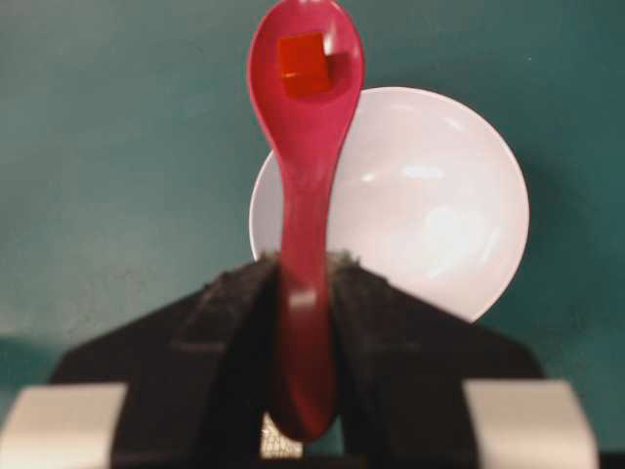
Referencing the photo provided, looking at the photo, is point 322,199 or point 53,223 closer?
point 322,199

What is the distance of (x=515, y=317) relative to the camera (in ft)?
1.247

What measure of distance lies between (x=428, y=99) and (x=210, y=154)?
0.166 m

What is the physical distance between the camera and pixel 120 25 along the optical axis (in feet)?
1.669

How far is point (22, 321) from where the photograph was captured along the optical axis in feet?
1.452

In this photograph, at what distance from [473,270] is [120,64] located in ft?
1.040

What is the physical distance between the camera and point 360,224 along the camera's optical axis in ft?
1.335

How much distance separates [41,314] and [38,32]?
0.789 feet

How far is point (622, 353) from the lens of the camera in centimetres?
36.2

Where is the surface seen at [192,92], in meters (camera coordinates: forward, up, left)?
(0.475, 0.113, 0.086)

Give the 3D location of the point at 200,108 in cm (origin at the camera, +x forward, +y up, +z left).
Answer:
(47.0, 10.0, 8.0)

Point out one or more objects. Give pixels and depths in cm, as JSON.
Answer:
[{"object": "scoop", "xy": [303, 64], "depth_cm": 16.7}]

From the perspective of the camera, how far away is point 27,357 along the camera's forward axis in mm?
433

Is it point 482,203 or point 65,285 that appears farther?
point 65,285

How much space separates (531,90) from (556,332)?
163 millimetres

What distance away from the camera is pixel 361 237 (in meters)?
0.404

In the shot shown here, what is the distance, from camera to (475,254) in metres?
0.366

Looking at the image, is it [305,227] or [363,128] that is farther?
[363,128]
